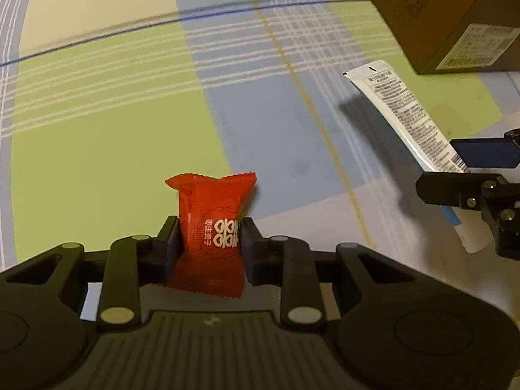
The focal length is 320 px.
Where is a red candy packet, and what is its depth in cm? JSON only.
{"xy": [208, 266], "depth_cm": 14.2}
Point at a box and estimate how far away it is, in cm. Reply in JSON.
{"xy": [463, 3], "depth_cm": 16.5}
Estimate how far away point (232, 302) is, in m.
0.161
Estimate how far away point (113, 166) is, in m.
0.199
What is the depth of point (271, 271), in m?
0.100
